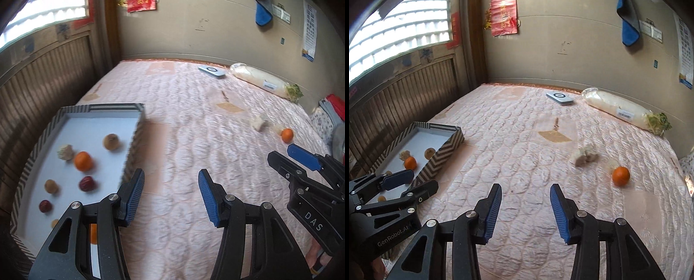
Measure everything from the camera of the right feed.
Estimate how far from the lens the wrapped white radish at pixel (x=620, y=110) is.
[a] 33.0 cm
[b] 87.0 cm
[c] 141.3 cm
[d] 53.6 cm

a

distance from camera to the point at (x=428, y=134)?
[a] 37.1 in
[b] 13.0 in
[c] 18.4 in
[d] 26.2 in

b

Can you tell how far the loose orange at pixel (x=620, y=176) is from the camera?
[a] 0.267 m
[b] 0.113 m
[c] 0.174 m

c

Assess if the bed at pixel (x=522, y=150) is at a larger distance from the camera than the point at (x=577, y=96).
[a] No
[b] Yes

a

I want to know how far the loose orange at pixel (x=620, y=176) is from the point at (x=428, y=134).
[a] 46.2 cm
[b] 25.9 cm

a

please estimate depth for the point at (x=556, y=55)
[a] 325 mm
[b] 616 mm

b

